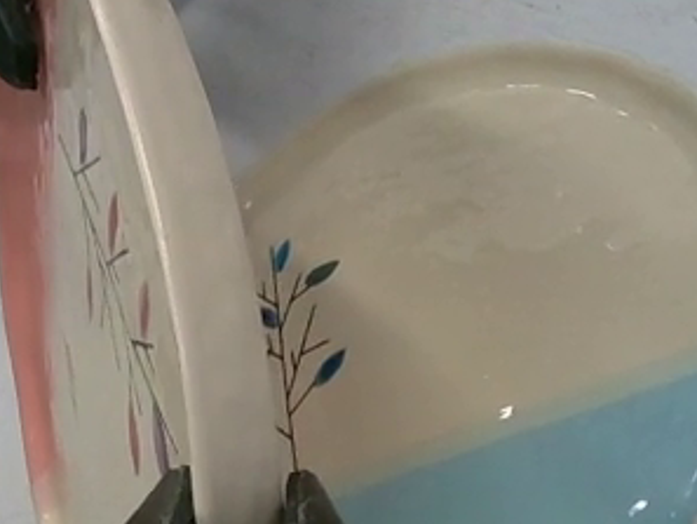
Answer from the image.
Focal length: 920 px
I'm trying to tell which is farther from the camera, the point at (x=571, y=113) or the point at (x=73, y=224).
the point at (x=571, y=113)

